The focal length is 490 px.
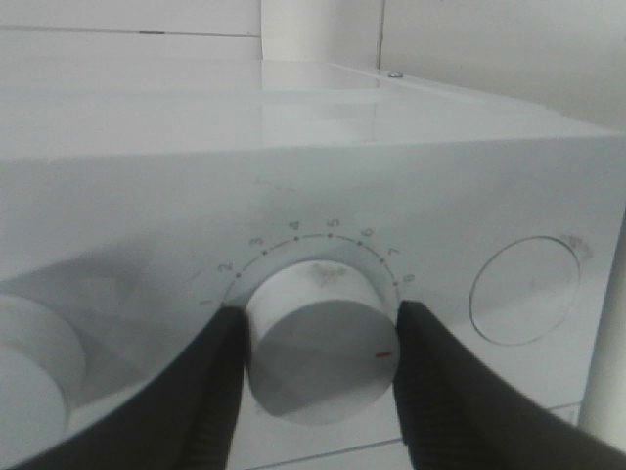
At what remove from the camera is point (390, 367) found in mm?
109

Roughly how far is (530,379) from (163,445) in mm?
123

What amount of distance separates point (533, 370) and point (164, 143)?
12.4 cm

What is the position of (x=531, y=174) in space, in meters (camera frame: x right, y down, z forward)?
(0.056, -0.011, 0.126)

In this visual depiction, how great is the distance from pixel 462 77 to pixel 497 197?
5.84 inches

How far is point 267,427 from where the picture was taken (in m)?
0.14

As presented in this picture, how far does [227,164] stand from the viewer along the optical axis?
0.10 m

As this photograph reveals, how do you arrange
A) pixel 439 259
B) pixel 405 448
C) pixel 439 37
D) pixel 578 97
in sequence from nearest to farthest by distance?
pixel 405 448 → pixel 439 259 → pixel 578 97 → pixel 439 37

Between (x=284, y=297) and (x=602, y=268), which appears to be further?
(x=602, y=268)

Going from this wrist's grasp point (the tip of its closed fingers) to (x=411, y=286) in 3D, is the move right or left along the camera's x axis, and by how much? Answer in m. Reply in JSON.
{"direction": "right", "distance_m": 0.025}

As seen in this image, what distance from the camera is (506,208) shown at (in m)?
0.13

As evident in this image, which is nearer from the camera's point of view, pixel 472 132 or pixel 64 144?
pixel 64 144

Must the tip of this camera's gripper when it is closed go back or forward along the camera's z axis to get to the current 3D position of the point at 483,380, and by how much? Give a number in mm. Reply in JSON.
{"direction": "back", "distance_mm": 34}

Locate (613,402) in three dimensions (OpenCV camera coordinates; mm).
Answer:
(104, 64, 171)

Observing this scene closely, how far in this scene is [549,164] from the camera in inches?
4.99

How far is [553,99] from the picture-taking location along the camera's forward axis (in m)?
0.19

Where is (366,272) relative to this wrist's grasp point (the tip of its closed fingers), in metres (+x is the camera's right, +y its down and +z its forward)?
(0.013, -0.017, 0.002)

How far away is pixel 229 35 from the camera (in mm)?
686

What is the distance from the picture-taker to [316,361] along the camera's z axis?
109 mm

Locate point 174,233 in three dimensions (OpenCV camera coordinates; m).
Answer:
(-0.030, 0.004, 0.107)

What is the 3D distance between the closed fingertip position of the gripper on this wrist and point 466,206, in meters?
0.05

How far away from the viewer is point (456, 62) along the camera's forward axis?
0.26 meters

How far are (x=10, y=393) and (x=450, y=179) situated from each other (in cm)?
10.7

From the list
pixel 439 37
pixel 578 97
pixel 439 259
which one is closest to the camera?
pixel 439 259

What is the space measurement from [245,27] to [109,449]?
2.285 feet

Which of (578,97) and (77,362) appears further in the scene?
(578,97)
